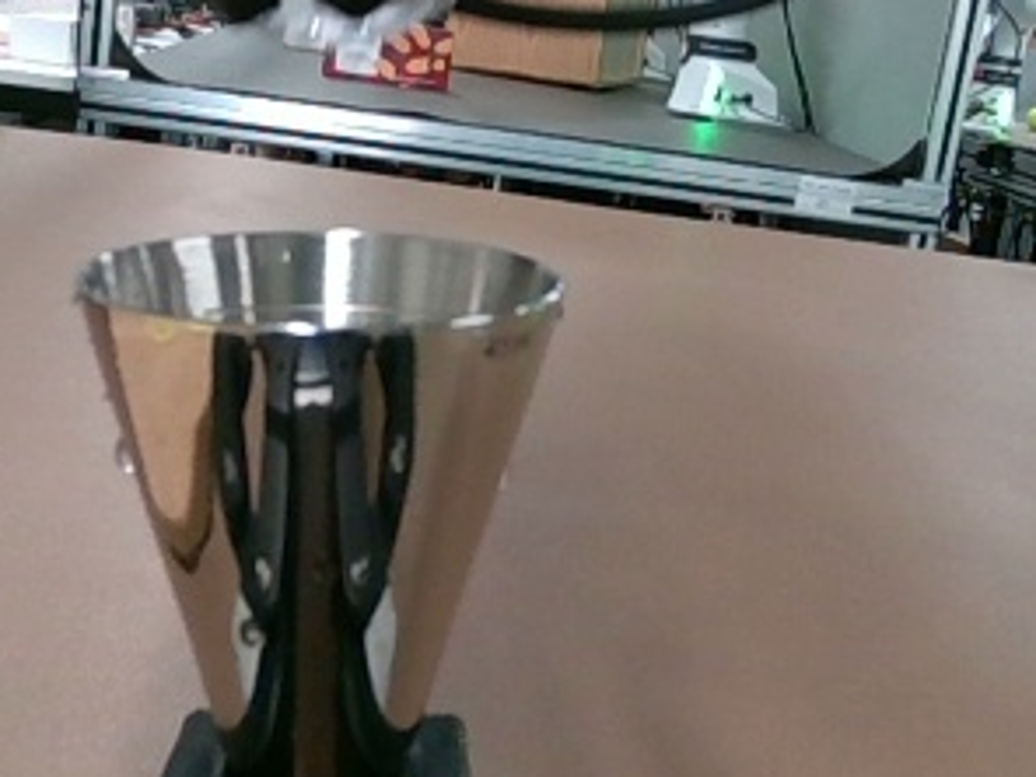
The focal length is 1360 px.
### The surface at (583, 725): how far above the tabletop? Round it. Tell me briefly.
Its height is 0.00 m.

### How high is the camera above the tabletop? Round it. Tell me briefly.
The camera is at 0.18 m.

